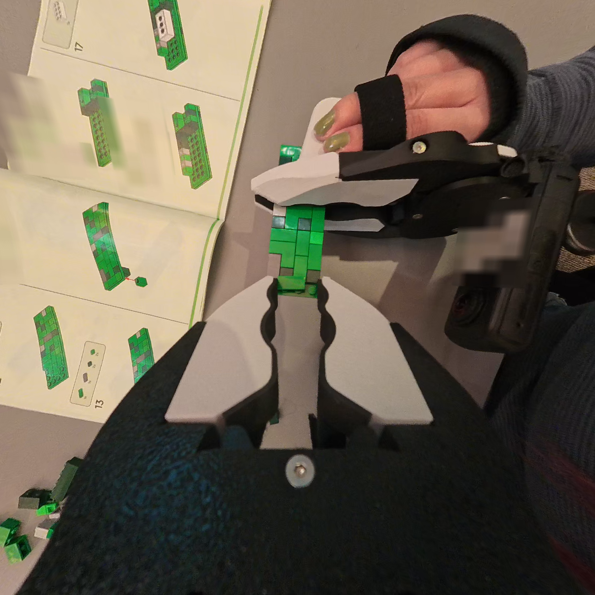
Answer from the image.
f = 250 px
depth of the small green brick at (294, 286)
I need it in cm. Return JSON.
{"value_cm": 14.4}

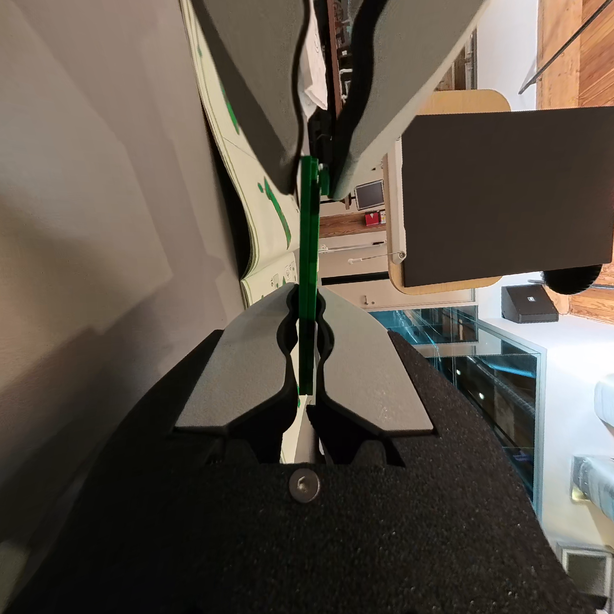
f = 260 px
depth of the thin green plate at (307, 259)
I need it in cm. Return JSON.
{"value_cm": 8.9}

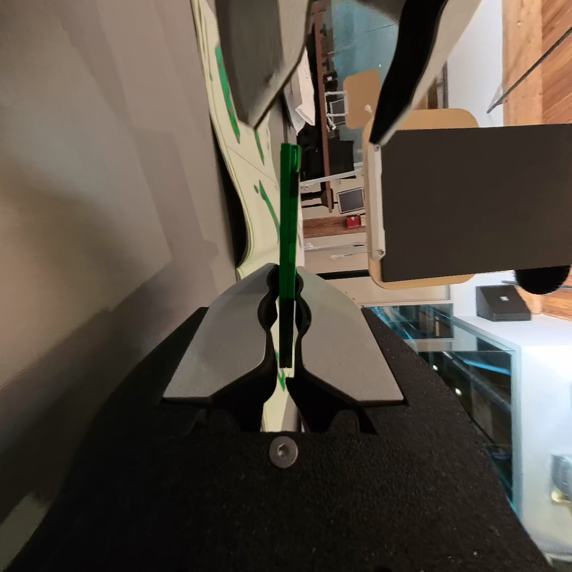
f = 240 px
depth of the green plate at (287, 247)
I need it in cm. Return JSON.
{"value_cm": 9.0}

